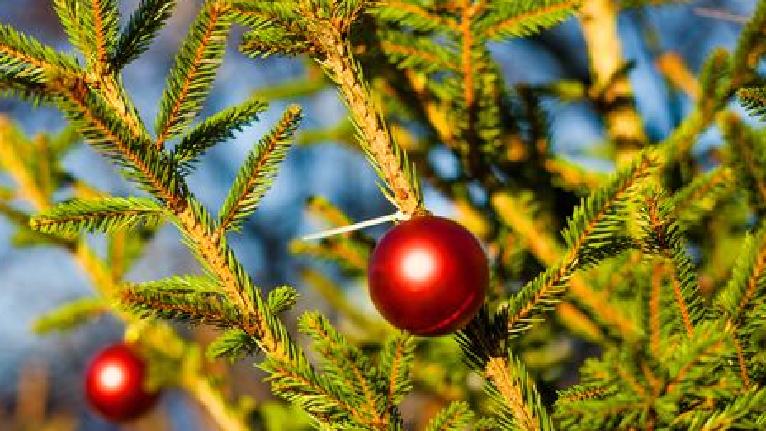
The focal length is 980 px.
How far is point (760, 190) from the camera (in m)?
0.614
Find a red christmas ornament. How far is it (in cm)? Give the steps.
Location: (428, 276)
Opposite edges: (368, 276), (487, 276)
Size in the image = 487 - 368 = 119 px
Actual size ≈ 5.9 cm
Depth = focal length * actual size / size in the image = 980 * 5.9 / 119 = 48.6 cm
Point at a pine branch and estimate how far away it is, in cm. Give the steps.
Location: (580, 246)
Opposite edges: (510, 332), (649, 154)
Size in the image = sqrt((649 - 510)^2 + (332 - 154)^2) = 226 px
Actual size ≈ 11.5 cm
Depth = focal length * actual size / size in the image = 980 * 11.5 / 226 = 49.9 cm
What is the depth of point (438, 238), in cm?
49.1
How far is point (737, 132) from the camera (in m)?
0.595
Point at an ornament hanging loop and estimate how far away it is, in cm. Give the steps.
Location: (355, 227)
Opposite edges: (301, 238), (405, 215)
Size in the image = sqrt((405 - 301)^2 + (238 - 215)^2) = 107 px
Actual size ≈ 5.6 cm
Depth = focal length * actual size / size in the image = 980 * 5.6 / 107 = 51.3 cm
